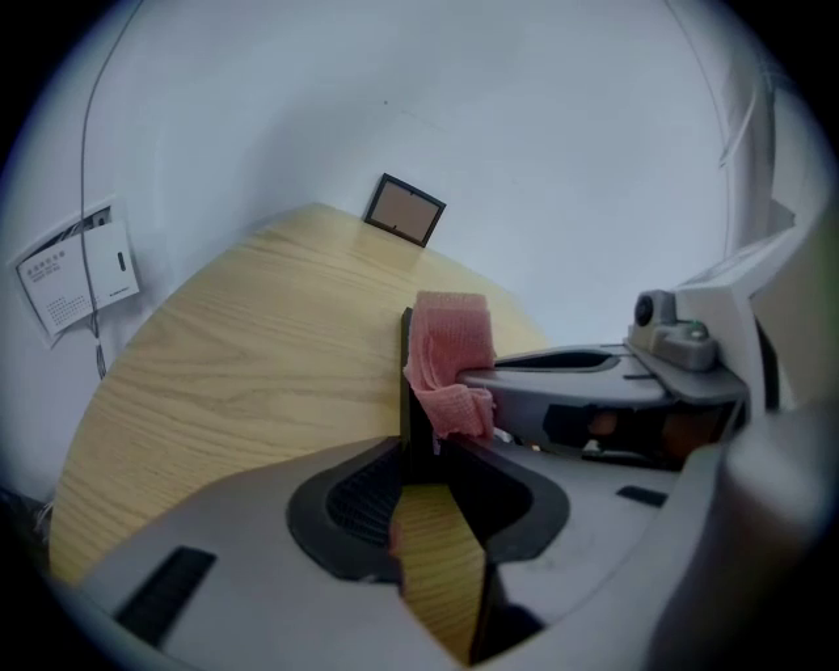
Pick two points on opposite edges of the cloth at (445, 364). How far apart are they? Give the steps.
Physical size ≈ 5.1 cm
Edges: (407, 364), (493, 364)
Size in the image = 493 − 407 = 86 px
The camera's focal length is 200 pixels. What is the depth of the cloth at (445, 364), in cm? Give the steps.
Distance = focal length × physical size / size in the image = 200 × 5.1 / 86 = 11.9 cm
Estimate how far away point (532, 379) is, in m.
0.084
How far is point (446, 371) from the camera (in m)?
0.114
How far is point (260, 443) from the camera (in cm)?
7.4
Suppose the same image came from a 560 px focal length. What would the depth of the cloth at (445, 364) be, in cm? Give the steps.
Distance = focal length × physical size / size in the image = 560 × 5.1 / 86 = 33.2 cm
